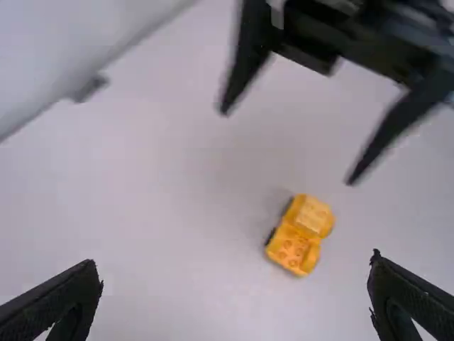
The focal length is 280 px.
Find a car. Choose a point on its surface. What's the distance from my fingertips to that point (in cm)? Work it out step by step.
Where the fingertips would meet: at (234, 273), depth: about 9.5 cm
Car: at (300, 234), depth: about 33.3 cm
Ahead = object depth - fingertip depth = 33.3 - 9.5 = 23.8 cm
Right of the fingertips: about 8.0 cm
Down from the fingertips: about 4.0 cm
Distance = sqrt(ahead^2 + right^2 + down^2) = sqrt(23.8^2 + 8.0^2 + 4.0^2) = 25.4 cm
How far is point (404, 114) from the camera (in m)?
0.15
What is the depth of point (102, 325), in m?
0.28
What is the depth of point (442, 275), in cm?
35.3
